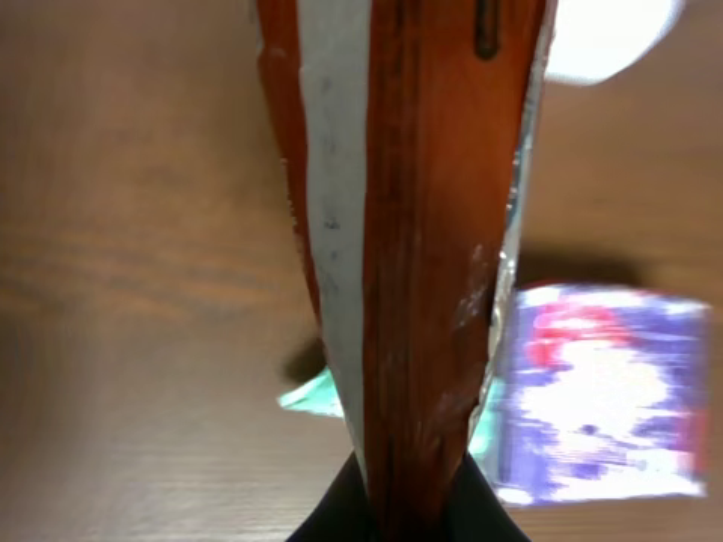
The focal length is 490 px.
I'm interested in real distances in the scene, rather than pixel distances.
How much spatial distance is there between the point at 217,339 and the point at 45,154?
13.8 cm

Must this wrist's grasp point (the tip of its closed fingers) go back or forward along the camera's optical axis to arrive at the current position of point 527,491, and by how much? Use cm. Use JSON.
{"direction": "forward", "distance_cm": 16.7}

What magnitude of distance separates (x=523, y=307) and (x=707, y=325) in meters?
0.202

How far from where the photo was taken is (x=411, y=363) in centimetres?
6.0

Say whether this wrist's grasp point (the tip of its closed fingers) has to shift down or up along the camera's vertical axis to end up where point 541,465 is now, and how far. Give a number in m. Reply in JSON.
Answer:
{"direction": "down", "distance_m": 0.074}

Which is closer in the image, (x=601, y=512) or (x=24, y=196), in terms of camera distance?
(x=24, y=196)

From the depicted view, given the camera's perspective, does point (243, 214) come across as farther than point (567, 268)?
No

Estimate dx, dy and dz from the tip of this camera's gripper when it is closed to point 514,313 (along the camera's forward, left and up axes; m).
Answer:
(0.180, -0.080, 0.009)

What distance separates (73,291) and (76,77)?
0.121 metres

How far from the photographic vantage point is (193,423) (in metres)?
0.284

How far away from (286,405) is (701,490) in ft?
1.034

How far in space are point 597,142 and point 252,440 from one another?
1.040 ft

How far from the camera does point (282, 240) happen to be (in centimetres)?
30.3

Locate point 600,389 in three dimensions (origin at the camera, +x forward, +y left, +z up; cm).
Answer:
(26.6, -13.6, -6.7)

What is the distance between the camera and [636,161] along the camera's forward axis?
0.360 metres

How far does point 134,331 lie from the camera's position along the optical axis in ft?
0.927

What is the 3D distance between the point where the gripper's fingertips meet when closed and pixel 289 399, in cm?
18.0

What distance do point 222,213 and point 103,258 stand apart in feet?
0.223

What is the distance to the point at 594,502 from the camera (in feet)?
1.071

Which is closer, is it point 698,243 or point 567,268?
point 567,268

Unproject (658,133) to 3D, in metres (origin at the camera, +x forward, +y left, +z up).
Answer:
(0.367, -0.236, 0.110)

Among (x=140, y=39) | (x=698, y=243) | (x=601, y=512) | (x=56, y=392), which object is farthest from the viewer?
(x=698, y=243)

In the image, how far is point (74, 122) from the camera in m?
0.287

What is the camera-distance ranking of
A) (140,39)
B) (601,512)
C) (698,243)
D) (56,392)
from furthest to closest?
(698,243) → (601,512) → (140,39) → (56,392)

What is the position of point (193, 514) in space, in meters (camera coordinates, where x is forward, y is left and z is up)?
(0.279, 0.093, -0.135)

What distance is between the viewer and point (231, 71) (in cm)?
30.7

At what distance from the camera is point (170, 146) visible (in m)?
0.296
